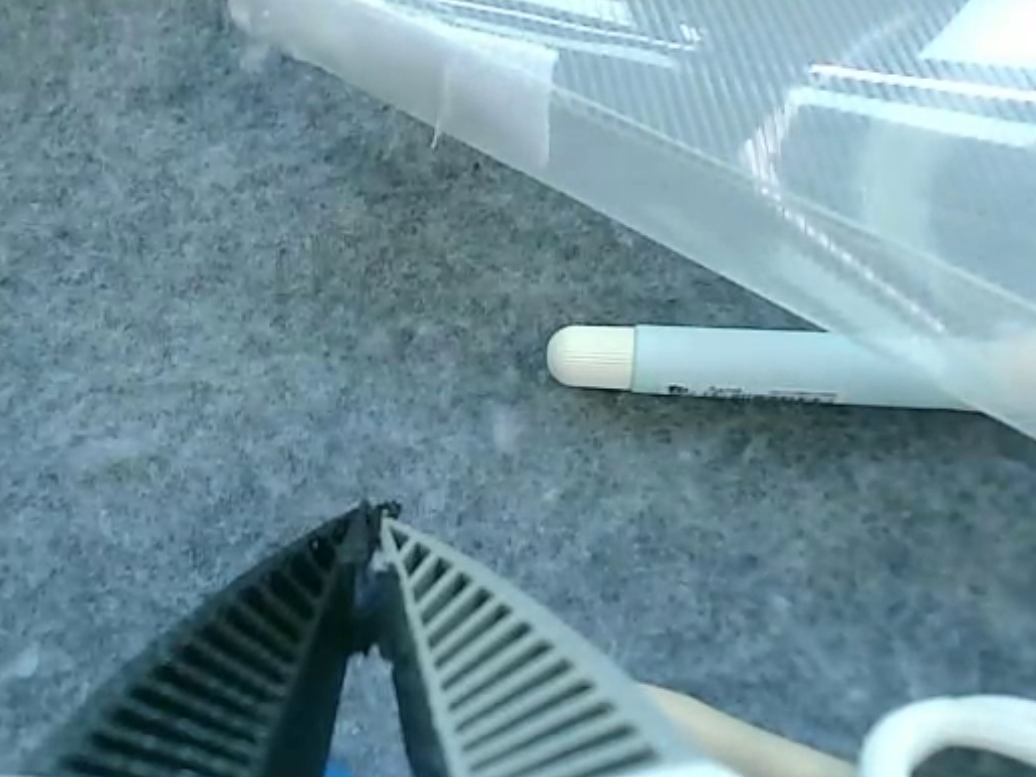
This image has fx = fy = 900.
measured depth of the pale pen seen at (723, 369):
17.8 cm.
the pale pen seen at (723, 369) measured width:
1.3 cm.
